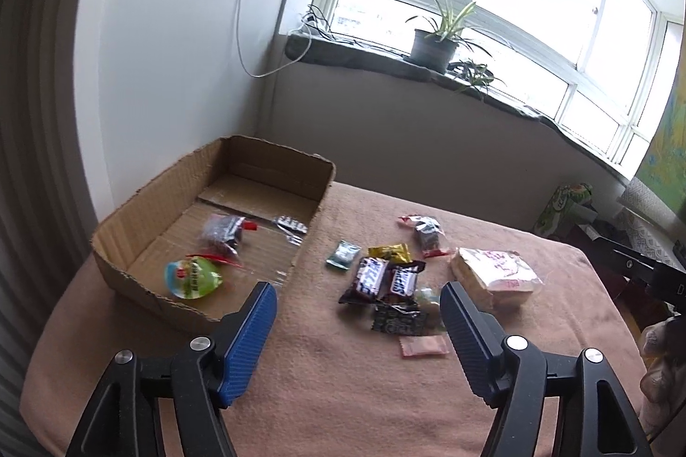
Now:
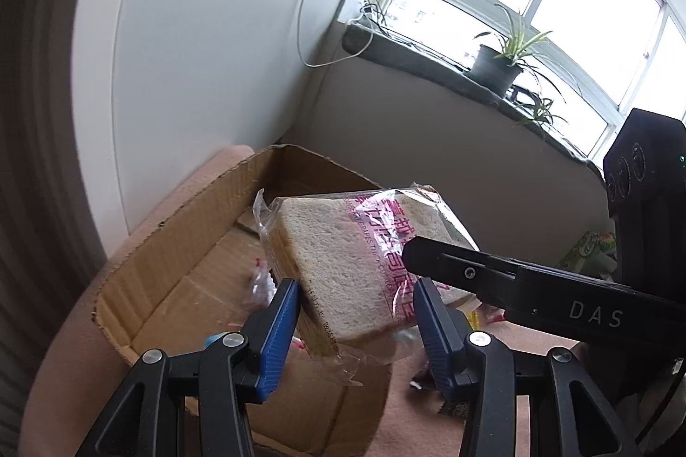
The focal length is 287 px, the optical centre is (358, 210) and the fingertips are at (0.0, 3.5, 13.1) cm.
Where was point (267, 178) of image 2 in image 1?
[220, 163]
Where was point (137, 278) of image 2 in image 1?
[122, 227]
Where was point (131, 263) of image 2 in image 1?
[117, 216]
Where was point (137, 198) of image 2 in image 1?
[124, 186]
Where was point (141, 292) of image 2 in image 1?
[125, 241]
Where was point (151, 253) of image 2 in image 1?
[131, 211]
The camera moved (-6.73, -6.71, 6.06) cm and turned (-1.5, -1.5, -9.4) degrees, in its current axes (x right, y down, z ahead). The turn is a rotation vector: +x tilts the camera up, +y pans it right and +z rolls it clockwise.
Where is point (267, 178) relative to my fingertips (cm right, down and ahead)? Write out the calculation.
Same point in image 1: (220, 163)
Lens distortion: too large to triangulate
Depth: about 30.3 cm
Right of the camera: about -10.0 cm
Down from the camera: about -3.5 cm
From the fingertips = (right, down, depth) - fingertips = (-10.0, -3.5, 30.3) - (0.0, 3.5, 13.1) = (-10.0, -7.0, 17.2) cm
Would the fingertips close on that exact spot? no
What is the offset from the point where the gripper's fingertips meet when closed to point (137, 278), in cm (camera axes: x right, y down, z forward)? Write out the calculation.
Same point in image 1: (122, 227)
Lens distortion: too large to triangulate
Depth: about 13.9 cm
Right of the camera: about -14.2 cm
Down from the camera: about 4.3 cm
From the fingertips = (right, down, depth) - fingertips = (-14.2, 4.3, 13.9) - (0.0, 3.5, 13.1) = (-14.2, 0.8, 0.8) cm
Would the fingertips close on that exact spot? no
